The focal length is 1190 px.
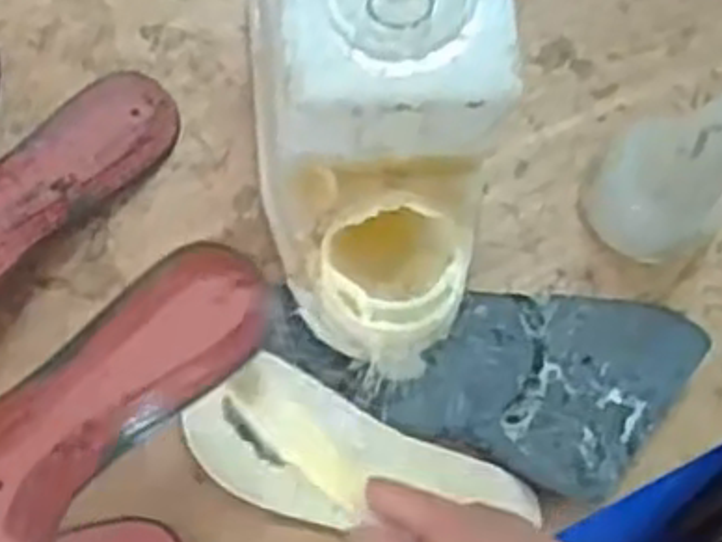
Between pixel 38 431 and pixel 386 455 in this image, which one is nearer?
pixel 38 431

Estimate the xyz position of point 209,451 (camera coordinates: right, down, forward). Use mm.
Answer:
(-75, 89, 583)

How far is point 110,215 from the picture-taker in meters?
0.609

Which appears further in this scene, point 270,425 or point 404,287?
point 404,287

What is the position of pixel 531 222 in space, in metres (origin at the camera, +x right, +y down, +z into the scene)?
(0.087, -0.025, 0.641)

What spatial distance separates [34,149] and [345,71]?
0.555 feet

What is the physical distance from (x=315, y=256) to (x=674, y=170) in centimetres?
16.9

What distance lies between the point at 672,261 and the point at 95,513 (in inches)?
12.63

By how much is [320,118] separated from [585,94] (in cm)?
20.3

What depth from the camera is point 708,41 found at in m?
0.679

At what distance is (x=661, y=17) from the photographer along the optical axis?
2.229 feet

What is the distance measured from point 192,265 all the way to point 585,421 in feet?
0.715

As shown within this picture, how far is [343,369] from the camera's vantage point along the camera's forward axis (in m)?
0.603

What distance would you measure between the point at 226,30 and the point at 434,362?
21.0 centimetres

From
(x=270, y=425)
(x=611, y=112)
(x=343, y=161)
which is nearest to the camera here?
(x=270, y=425)

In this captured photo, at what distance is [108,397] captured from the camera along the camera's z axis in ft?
1.473

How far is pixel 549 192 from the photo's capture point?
25.44 inches

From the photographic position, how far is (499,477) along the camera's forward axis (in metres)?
0.596

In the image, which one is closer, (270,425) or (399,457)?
(270,425)

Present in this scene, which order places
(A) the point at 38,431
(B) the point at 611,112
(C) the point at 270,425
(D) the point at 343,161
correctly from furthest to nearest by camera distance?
(B) the point at 611,112 > (D) the point at 343,161 > (C) the point at 270,425 > (A) the point at 38,431

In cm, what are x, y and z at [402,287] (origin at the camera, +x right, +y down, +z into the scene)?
(2.0, 0.8, 59.0)

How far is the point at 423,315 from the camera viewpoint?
570 millimetres

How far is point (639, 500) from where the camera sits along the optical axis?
782 mm
